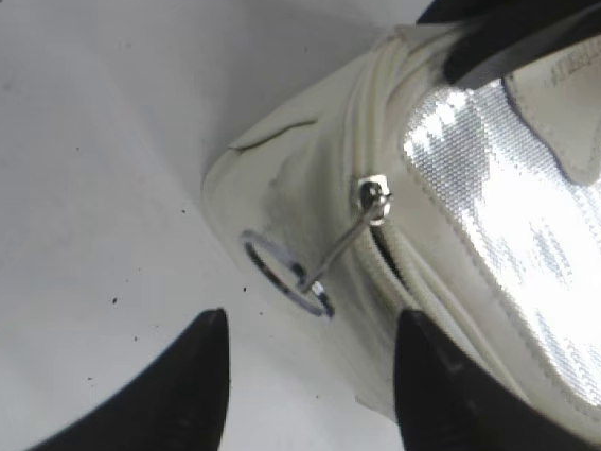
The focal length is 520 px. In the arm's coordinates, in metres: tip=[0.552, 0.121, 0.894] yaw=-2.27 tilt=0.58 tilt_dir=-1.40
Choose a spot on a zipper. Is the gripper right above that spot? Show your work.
Zipper: at (370, 197)
Spot straight below the gripper: (193, 298)
Error right in the picture ≈ 0.012 m
Error up in the picture ≈ 0.037 m
Picture right, in the arm's axes = (cos(yaw), sin(yaw)) = (cos(-2.27), sin(-2.27)) = (-0.644, -0.765)
Picture up, in the arm's axes = (-sin(yaw), cos(yaw)) = (0.765, -0.644)
Move = error right × picture right + error up × picture up = 0.012 × (-0.644, -0.765) + 0.037 × (0.765, -0.644) = (0.021, -0.033) m
Target = tip + move = (0.552, 0.121) + (0.021, -0.033) = (0.573, 0.088) m
Length of the move = √(0.021² + (-0.033)²) = 0.039 m
Lined up (within 0.02 m)? 0.039 ≥ 0.02, so no
